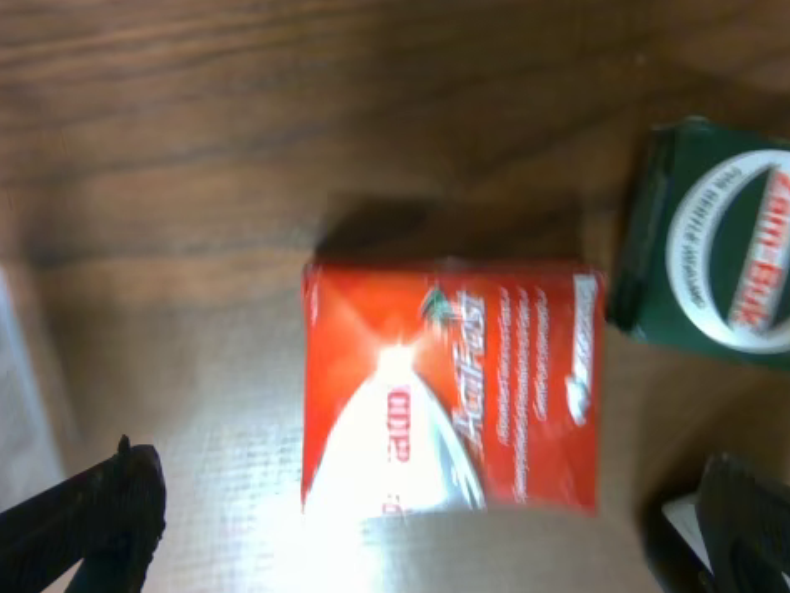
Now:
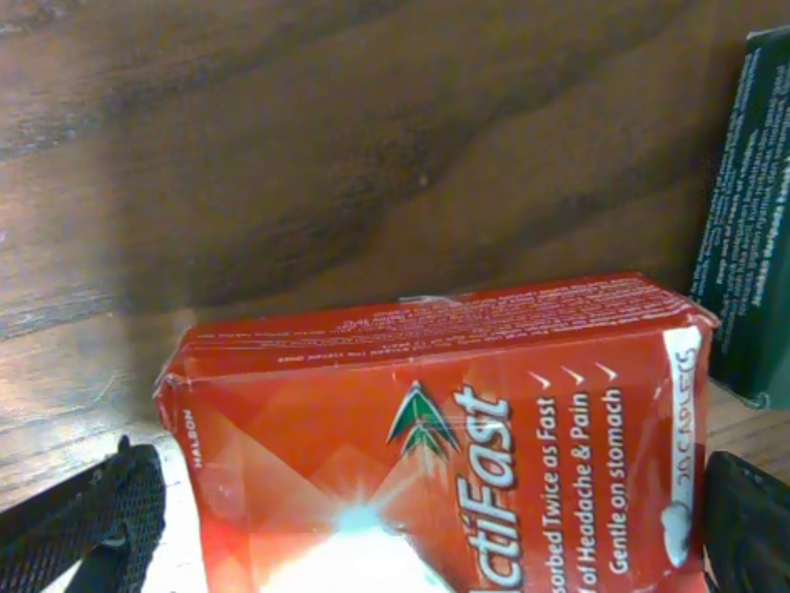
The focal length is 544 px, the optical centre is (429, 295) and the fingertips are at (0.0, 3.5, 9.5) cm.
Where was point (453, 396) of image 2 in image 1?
[455, 293]
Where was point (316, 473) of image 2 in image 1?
[377, 328]
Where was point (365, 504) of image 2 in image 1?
[401, 349]
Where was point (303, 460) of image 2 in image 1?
[371, 319]
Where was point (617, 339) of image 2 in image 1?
[547, 276]
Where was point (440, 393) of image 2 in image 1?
[448, 290]
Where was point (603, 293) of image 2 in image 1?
[553, 267]
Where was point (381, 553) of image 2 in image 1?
[406, 378]
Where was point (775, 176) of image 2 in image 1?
[651, 205]
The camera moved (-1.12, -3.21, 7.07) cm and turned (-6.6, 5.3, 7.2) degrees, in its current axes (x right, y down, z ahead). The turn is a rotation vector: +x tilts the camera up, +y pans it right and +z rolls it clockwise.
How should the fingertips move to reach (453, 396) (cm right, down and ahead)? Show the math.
Same point in image 1: (455, 293)
Lens distortion: small
Corrected for the turn = (455, 293) rotated by (6.6, -5.3, -7.2) degrees = (400, 230)
Shift in y = 230 − 396 = -166 px
Pixels from centre = 230 − 295 = -65 px
Depth = (focal length × move down − pixels from centre × move ahead) / shift = (544 × (-3.21) − (-65) × 7.07) / (-166) = (-1746.24 − (-459.55)) / (-166) = -1286.69 / (-166) = 7.8 cm
Right of the camera = (x − centre x) × depth / focal length = (453 − 429) × 7.8 / 544 = 0.3 cm
Down from the camera = (y − centre y) × depth / focal length = (396 − 295) × 7.8 / 544 = 1.4 cm
Offset = (right, down, depth) − fingertips = (0.3, 1.4, 7.8) − (0.0, 3.5, 9.5) = (0.3, -2.1, -1.7) cm
Between the fingers? no
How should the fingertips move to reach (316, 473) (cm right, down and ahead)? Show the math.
Same point in image 1: (377, 328)
Lens distortion: small
Corrected for the turn = (377, 328) rotated by (6.6, -5.3, -7.2) degrees = (326, 275)
Shift in y = 275 − 473 = -198 px
Pixels from centre = 275 − 295 = -20 px
Depth = (focal length × move down − pixels from centre × move ahead) / shift = (544 × (-3.21) − (-20) × 7.07) / (-198) = (-1746.24 − (-141.4)) / (-198) = -1604.84 / (-198) = 8.1 cm
Right of the camera = (x − centre x) × depth / focal length = (316 − 429) × 8.1 / 544 = -1.7 cm
Down from the camera = (y − centre y) × depth / focal length = (473 − 295) × 8.1 / 544 = 2.7 cm
Offset = (right, down, depth) − fingertips = (-1.7, 2.7, 8.1) − (0.0, 3.5, 9.5) = (-1.7, -0.8, -1.4) cm
Between the fingers? maybe
